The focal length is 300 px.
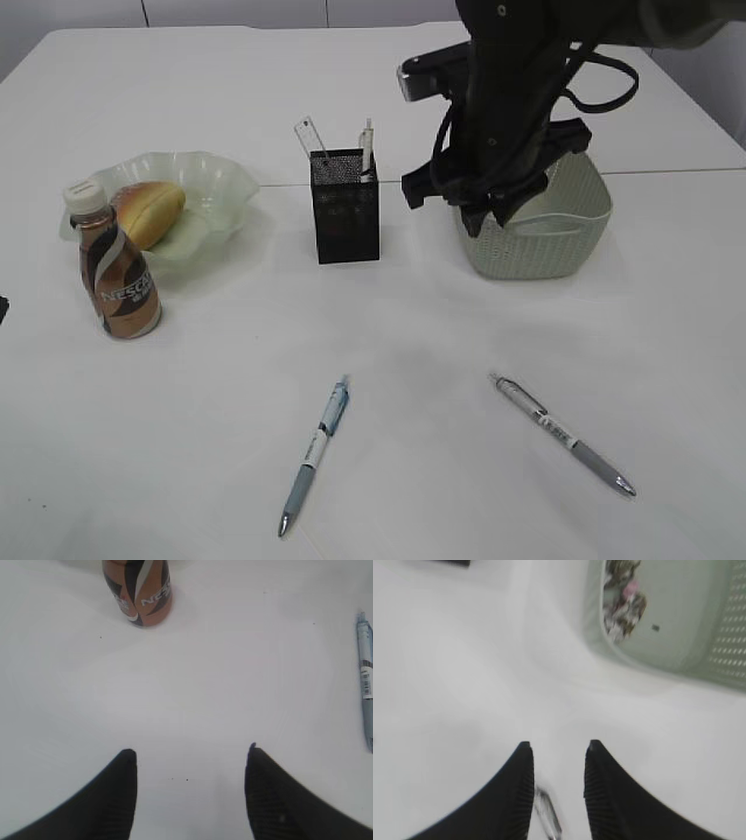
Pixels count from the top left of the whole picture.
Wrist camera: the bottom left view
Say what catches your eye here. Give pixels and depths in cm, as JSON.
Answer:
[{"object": "coffee", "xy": [139, 591], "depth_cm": 25.2}, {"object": "blue pen", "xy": [368, 692], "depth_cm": 31.2}]

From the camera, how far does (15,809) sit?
30.7cm

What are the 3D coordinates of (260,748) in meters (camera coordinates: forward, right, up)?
(0.314, 0.077, -0.051)

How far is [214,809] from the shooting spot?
1.003 ft

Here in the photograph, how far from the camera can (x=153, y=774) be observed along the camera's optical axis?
311 millimetres

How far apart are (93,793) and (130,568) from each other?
19.2cm

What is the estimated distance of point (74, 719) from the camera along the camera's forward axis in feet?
1.04

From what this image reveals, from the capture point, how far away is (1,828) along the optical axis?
304 mm

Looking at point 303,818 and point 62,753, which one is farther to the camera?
point 62,753

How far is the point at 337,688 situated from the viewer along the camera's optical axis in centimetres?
32.2

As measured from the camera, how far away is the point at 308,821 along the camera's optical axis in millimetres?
72

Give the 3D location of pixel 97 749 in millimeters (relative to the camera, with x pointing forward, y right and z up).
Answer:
(314, -92, -51)

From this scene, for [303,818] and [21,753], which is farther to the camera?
[21,753]

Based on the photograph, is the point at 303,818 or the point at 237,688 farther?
the point at 237,688

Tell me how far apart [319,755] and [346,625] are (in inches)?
5.73

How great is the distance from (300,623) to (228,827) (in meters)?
0.23

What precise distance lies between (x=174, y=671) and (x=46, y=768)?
6.52 inches

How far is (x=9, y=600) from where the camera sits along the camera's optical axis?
339 mm
